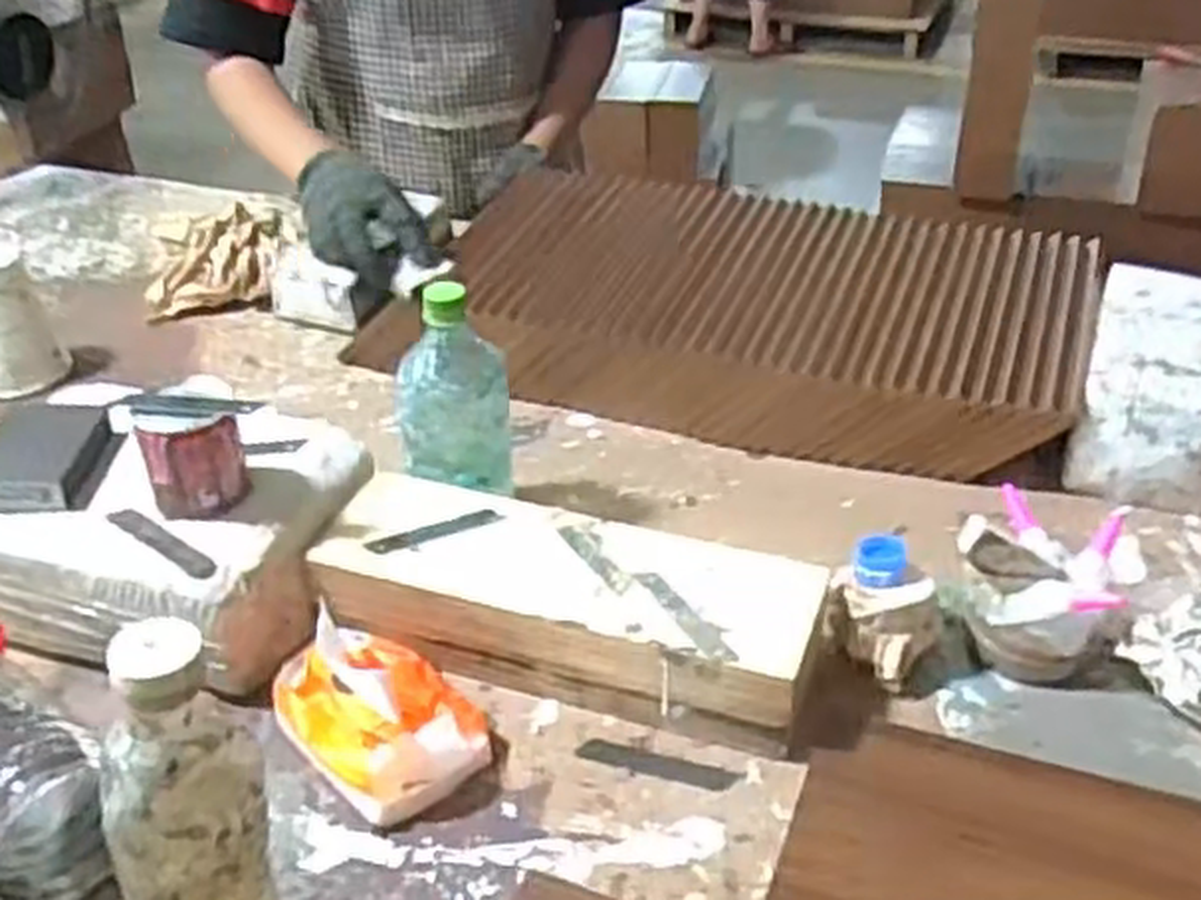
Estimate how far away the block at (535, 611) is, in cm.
80.4
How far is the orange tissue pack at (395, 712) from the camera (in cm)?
74.7
